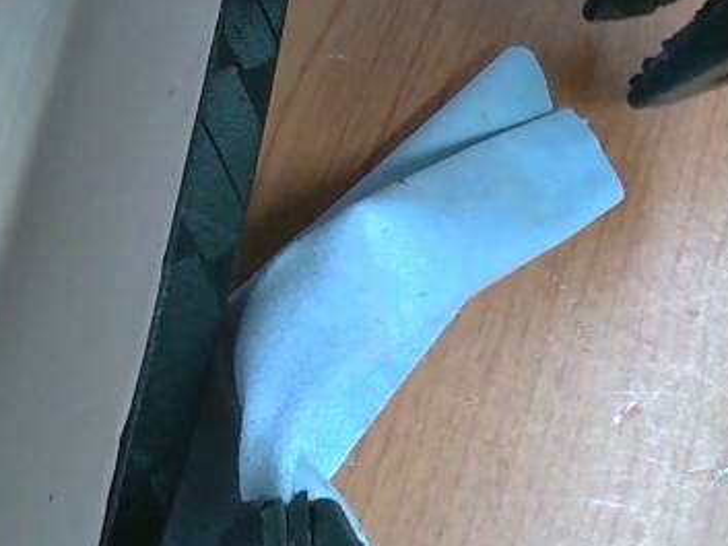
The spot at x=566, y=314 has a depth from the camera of 16.5 cm.
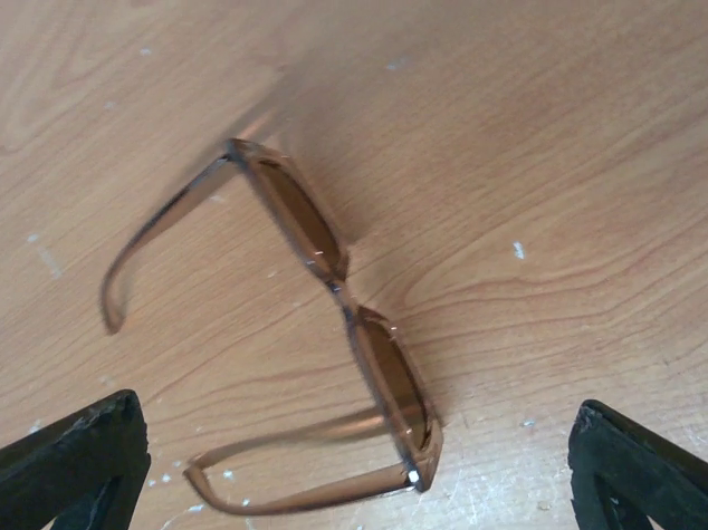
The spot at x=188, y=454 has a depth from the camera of 24.0 cm.
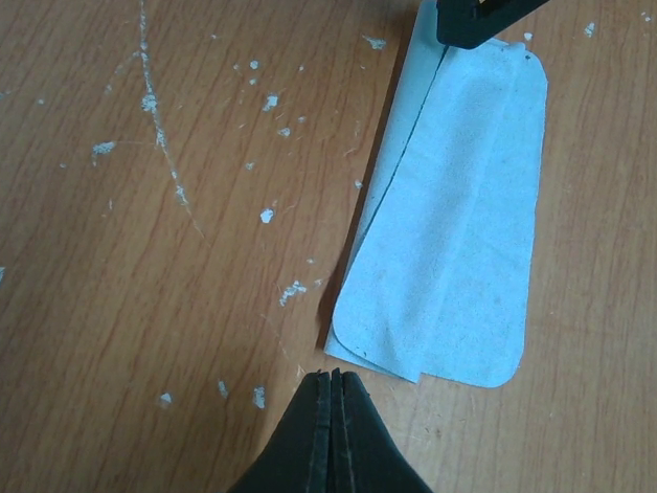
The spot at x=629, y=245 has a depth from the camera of 16.0 cm.
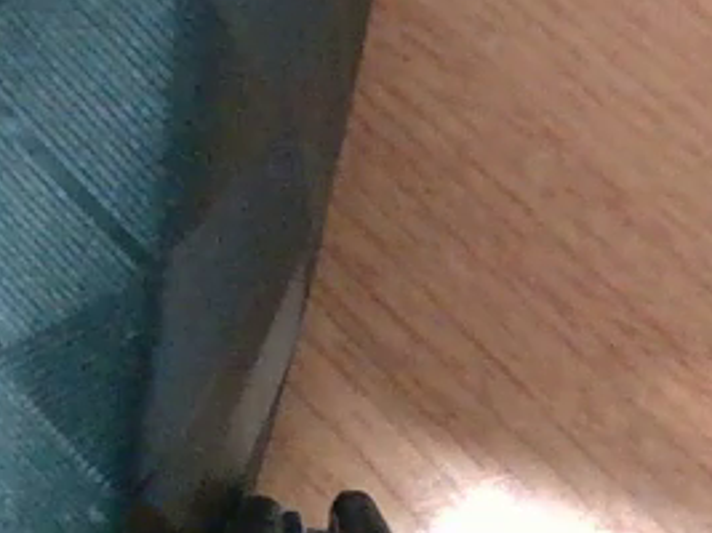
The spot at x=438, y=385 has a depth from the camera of 10.8 cm.
